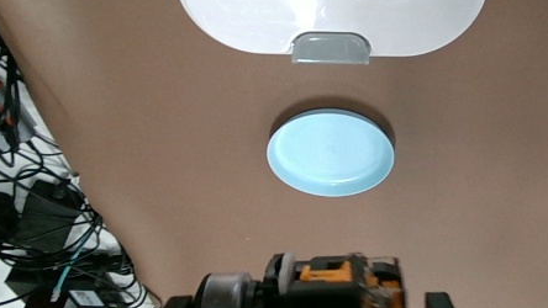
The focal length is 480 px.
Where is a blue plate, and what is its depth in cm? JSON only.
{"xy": [327, 152], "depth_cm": 70.6}
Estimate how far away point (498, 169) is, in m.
0.733
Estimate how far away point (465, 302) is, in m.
1.066
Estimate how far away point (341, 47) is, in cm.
39.0
